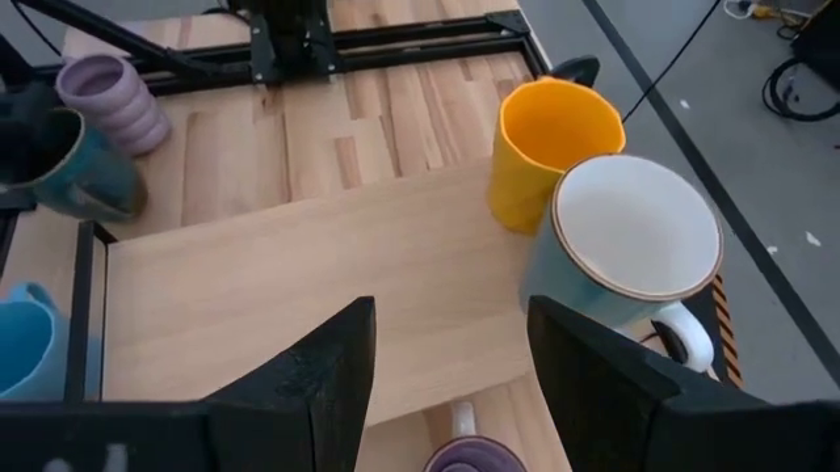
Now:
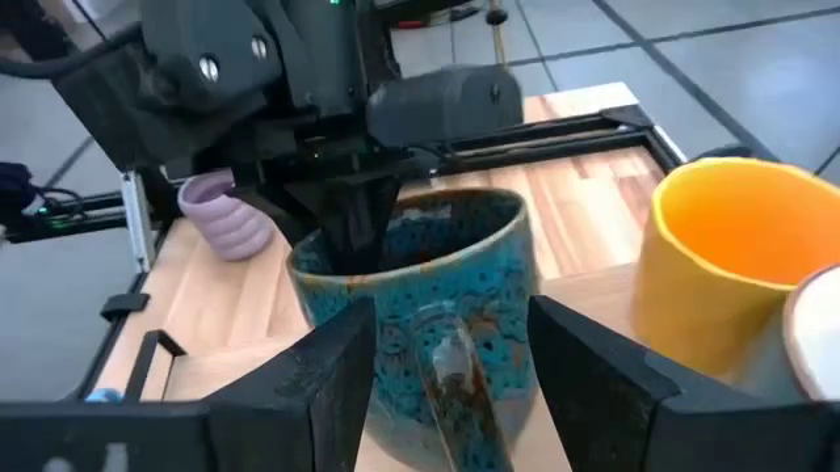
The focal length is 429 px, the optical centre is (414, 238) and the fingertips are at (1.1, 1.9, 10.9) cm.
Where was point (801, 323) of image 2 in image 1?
[561, 197]
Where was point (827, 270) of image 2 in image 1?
[585, 165]
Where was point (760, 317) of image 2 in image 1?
[547, 194]
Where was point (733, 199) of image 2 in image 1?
[556, 112]
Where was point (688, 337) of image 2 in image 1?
[517, 209]
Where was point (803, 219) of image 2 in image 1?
[596, 130]
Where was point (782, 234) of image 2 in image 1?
[584, 139]
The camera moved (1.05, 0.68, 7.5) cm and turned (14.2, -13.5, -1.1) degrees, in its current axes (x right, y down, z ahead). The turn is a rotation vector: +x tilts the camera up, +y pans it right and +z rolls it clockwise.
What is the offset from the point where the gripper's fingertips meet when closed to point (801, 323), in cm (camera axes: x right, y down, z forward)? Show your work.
Match in image 1: (561, 197)
Lens distortion: small
With the camera's turn undone = (561, 197) rotated by (-14.2, 13.5, 1.1) degrees = (689, 310)
Parallax in x = 689 − 801 = -112 px
Pixels from centre = 689 − 414 = 275 px
Depth = (focal length × move right − pixels from centre × move ahead) ÷ parallax = (429 × 1.05 − 275 × 7.5) ÷ (-112) = (450.45 − 2062.5) ÷ (-112) = -1612.05 ÷ (-112) = 14.4 cm
Right of the camera ≈ 13.2 cm
Down from the camera ≈ 2.9 cm
Offset = (right, down, depth) − fingertips = (13.2, 2.9, 14.4) − (1.1, 1.9, 10.9) = (12.1, 1.0, 3.5) cm
Is that point where the fingertips would close? no
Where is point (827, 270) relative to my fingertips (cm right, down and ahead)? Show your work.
Match in image 1: (585, 165)
Lens distortion: small
With the camera's turn undone = (585, 165) rotated by (-14.2, 13.5, 1.1) degrees = (715, 275)
Parallax in x = 715 − 827 = -112 px
Pixels from centre = 715 − 414 = 301 px
Depth = (focal length × move right − pixels from centre × move ahead) ÷ parallax = (429 × 1.05 − 301 × 7.5) ÷ (-112) = (450.45 − 2257.5) ÷ (-112) = -1807.05 ÷ (-112) = 16.1 cm
Right of the camera ≈ 15.7 cm
Down from the camera ≈ 1.2 cm
Offset = (right, down, depth) − fingertips = (15.7, 1.2, 16.1) − (1.1, 1.9, 10.9) = (14.6, -0.7, 5.2) cm
Is that point where the fingertips would close? no
